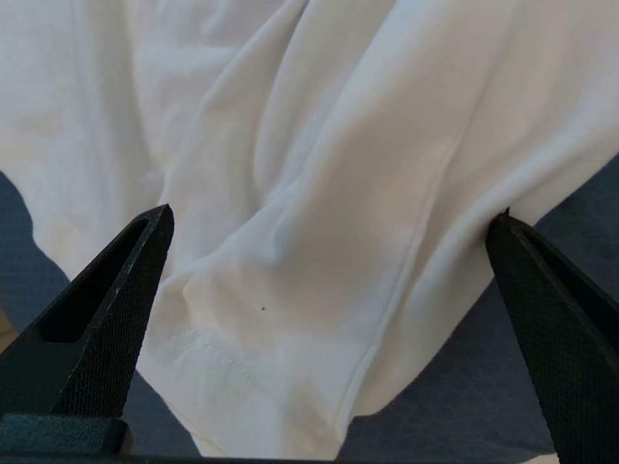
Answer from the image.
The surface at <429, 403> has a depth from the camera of 16.8 cm.
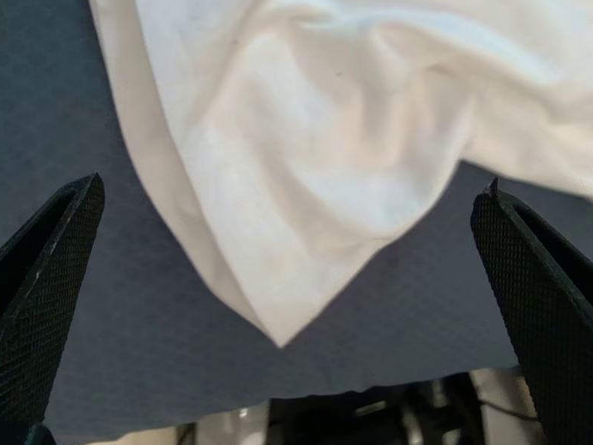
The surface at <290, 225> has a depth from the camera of 21.8 cm.
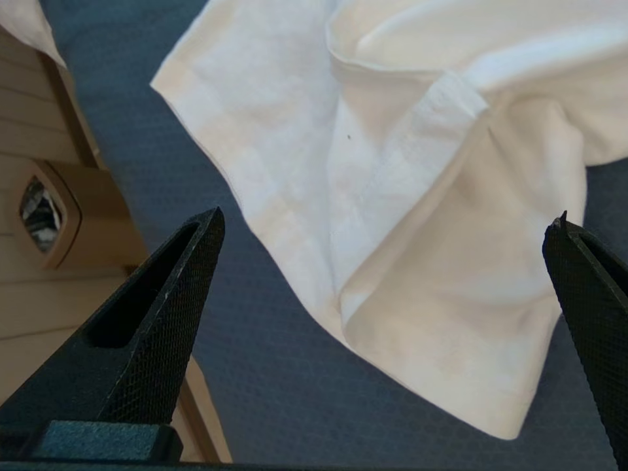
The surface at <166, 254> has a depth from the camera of 10.8 cm.
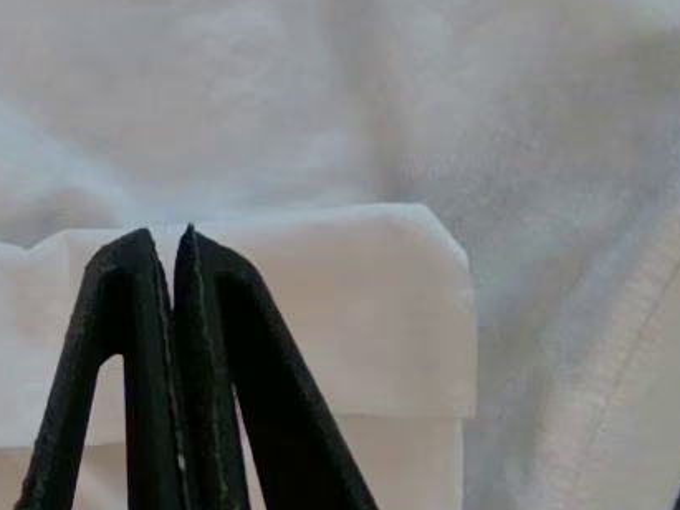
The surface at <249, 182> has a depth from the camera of 28.1 cm.
